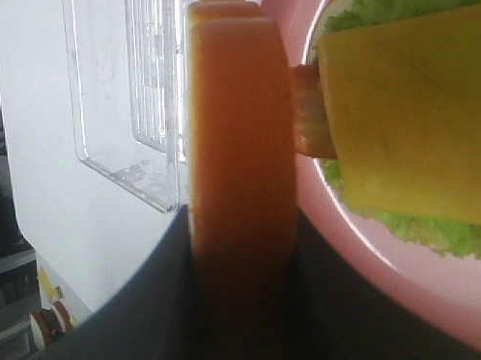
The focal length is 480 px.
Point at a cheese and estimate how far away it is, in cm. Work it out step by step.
Position in the image: (431, 95)
Opposite edges: (427, 15), (427, 215)
Span in the image = 215 − 15 = 200 px
True span ≈ 8.1 cm
Depth = focal length × true span / span in the image = 480 × 8.1 / 200 = 19.4 cm
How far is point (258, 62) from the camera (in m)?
0.086
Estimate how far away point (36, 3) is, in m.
0.528
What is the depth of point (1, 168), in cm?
252.3
